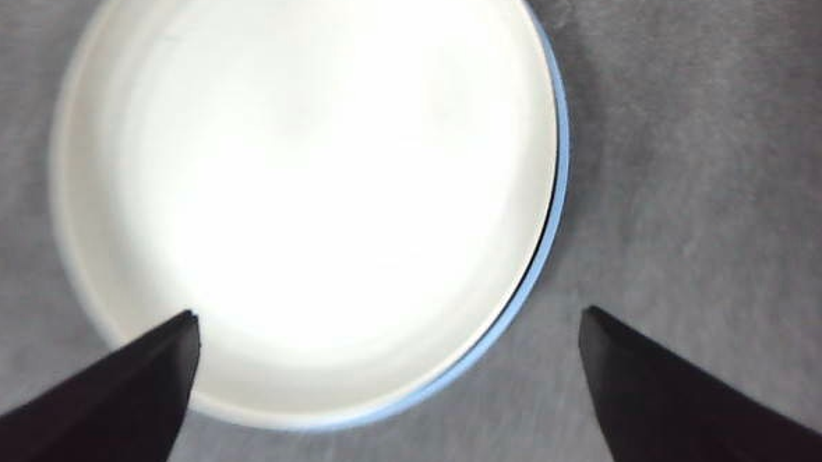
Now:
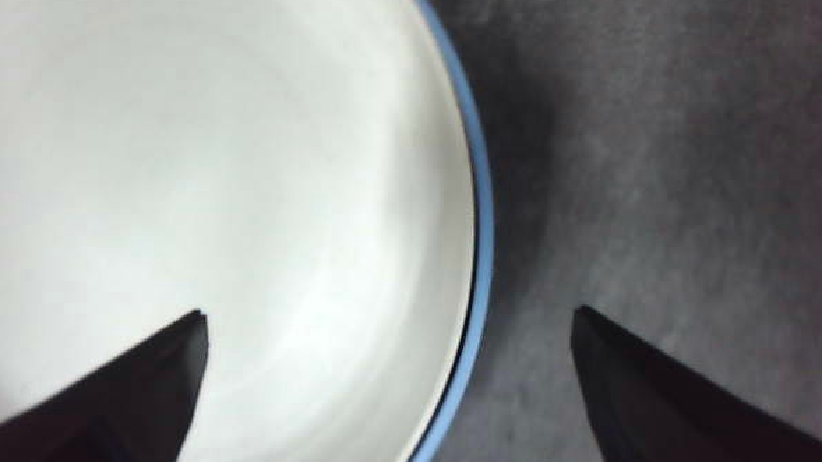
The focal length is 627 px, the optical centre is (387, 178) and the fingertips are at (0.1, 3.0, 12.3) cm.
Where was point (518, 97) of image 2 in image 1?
[584, 77]
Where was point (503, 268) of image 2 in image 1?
[568, 199]
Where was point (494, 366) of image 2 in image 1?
[559, 269]
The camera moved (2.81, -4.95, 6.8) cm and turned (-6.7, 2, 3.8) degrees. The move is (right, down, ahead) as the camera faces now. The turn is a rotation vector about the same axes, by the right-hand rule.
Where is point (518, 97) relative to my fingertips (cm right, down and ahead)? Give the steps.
In image 1: (584, 77)
Lens distortion: small
With the camera's turn undone = (584, 77) rotated by (6.7, -2, -3.8) degrees = (556, -11)
Shift in y = -11 - 97 = -108 px
Pixels from centre = -11 - 178 = -189 px
Depth = (focal length · move down - pixels from centre · move ahead) / shift = (627 · (-4.95) - (-189) · 6.8) / (-108) = (-3103.65 - (-1285.2)) / (-108) = -1818.45 / (-108) = 16.8 cm
Right of the camera = (x - centre x) · depth / focal length = (518 - 387) · 16.8 / 627 = 3.5 cm
Down from the camera = (y - centre y) · depth / focal length = (97 - 178) · 16.8 / 627 = -2.2 cm
From the fingertips = (right, down, depth) - fingertips = (3.5, -2.2, 16.8) - (0.1, 3.0, 12.3) = (3.4, -5.2, 4.5) cm
Between the fingers? no
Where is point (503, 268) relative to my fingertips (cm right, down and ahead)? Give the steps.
In image 1: (568, 199)
Lens distortion: small
With the camera's turn undone = (568, 199) rotated by (6.7, -2, -3.8) degrees = (544, 114)
Shift in y = 114 - 268 = -154 px
Pixels from centre = 114 - 178 = -64 px
Depth = (focal length · move down - pixels from centre · move ahead) / shift = (627 · (-4.95) - (-64) · 6.8) / (-154) = (-3103.65 - (-435.2)) / (-154) = -2668.45 / (-154) = 17.3 cm
Right of the camera = (x - centre x) · depth / focal length = (503 - 387) · 17.3 / 627 = 3.2 cm
Down from the camera = (y - centre y) · depth / focal length = (268 - 178) · 17.3 / 627 = 2.5 cm
From the fingertips = (right, down, depth) - fingertips = (3.2, 2.5, 17.3) - (0.1, 3.0, 12.3) = (3.1, -0.5, 5.0) cm
Between the fingers? no
